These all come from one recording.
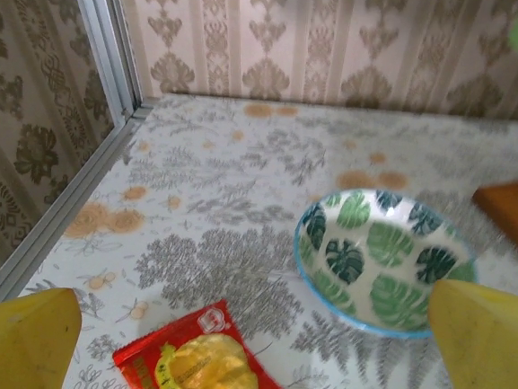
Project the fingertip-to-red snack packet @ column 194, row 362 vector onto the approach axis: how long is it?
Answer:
7.9 centimeters
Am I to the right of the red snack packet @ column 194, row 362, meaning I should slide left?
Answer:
Yes
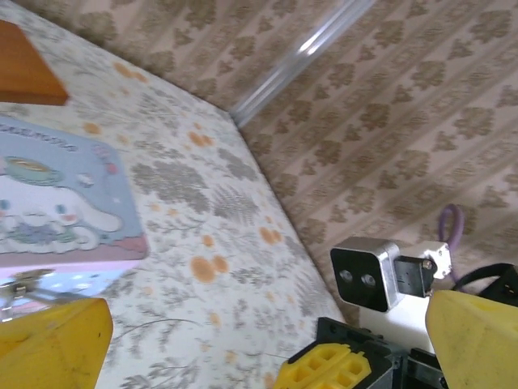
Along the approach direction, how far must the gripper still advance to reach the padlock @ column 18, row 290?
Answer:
8.8 centimeters
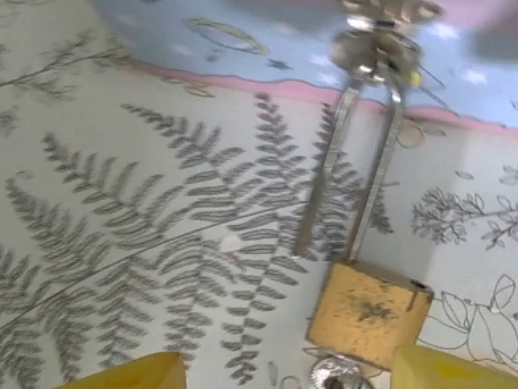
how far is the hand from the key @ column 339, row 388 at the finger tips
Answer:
6.7 centimeters
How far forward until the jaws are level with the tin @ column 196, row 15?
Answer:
7.1 centimeters
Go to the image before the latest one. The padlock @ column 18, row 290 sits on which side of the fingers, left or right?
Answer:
Left
